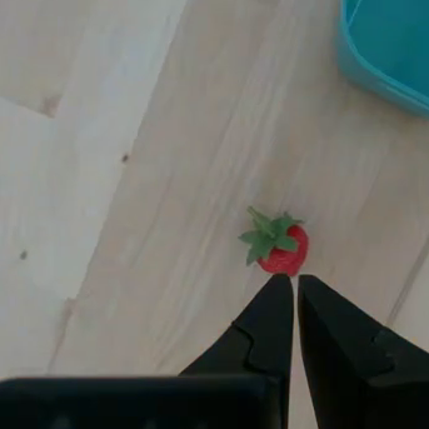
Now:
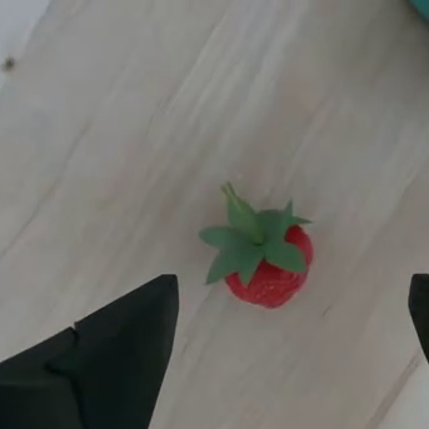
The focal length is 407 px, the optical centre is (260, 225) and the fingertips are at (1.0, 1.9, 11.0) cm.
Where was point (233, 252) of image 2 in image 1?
[259, 245]
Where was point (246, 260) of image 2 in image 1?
[265, 249]
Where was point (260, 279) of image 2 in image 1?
[274, 259]
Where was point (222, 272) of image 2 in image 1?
[253, 257]
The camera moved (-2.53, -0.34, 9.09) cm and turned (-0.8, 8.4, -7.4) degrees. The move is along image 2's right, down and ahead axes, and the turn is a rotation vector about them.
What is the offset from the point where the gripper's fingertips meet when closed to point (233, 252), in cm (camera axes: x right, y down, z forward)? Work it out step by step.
Match in image 1: (259, 245)
Lens distortion: small
With the camera's turn undone = (259, 245) rotated by (0.8, -8.4, 7.4) degrees = (197, 235)
Parallax in x = 197 − 233 = -36 px
Pixels from centre = 197 − 260 = -63 px
Depth = (focal length × move right − pixels from centre × move ahead) / parallax = (407 × (-2.53) − (-63) × 9.09) / (-36) = (-1029.71 − (-572.67)) / (-36) = -457.04 / (-36) = 12.7 cm
Right of the camera = (x − centre x) × depth / focal length = (233 − 260) × 12.7 / 407 = -0.8 cm
Down from the camera = (y − centre y) × depth / focal length = (252 − 225) × 12.7 / 407 = 0.8 cm
Offset = (right, down, depth) − fingertips = (-0.8, 0.8, 12.7) − (1.0, 1.9, 11.0) = (-1.8, -1.1, 1.7) cm
Is that point where the fingertips would close? no
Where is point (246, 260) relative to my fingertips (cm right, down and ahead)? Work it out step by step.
Match in image 1: (265, 249)
Lens distortion: small
With the camera's turn undone = (265, 249) rotated by (0.8, -8.4, 7.4) degrees = (202, 240)
Parallax in x = 202 − 246 = -44 px
Pixels from centre = 202 − 260 = -58 px
Depth = (focal length × move right − pixels from centre × move ahead) / parallax = (407 × (-2.53) − (-58) × 9.09) / (-44) = (-1029.71 − (-527.22)) / (-44) = -502.49 / (-44) = 11.4 cm
Right of the camera = (x − centre x) × depth / focal length = (246 − 260) × 11.4 / 407 = -0.4 cm
Down from the camera = (y − centre y) × depth / focal length = (260 − 225) × 11.4 / 407 = 1.0 cm
Offset = (right, down, depth) − fingertips = (-0.4, 1.0, 11.4) − (1.0, 1.9, 11.0) = (-1.4, -0.9, 0.4) cm
Is that point where the fingertips would close? maybe
